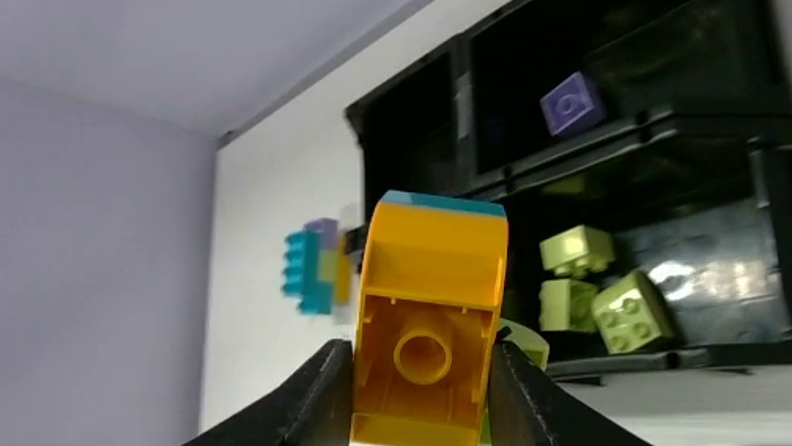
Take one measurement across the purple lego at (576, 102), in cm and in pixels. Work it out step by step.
Actual span ≈ 3.8 cm
Opposite edges: (545, 118), (597, 92)
Apparent span = sqrt((597 - 545)^2 + (118 - 92)^2) = 58 px
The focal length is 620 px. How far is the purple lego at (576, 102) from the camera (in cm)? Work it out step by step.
Depth = focal length * actual span / apparent span = 620 * 3.8 / 58 = 40.6 cm
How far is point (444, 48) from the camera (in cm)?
43.7
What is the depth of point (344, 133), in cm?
67.6
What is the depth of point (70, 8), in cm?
66.4
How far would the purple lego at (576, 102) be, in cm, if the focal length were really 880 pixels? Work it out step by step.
Depth = focal length * actual span / apparent span = 880 * 3.8 / 58 = 57.7 cm
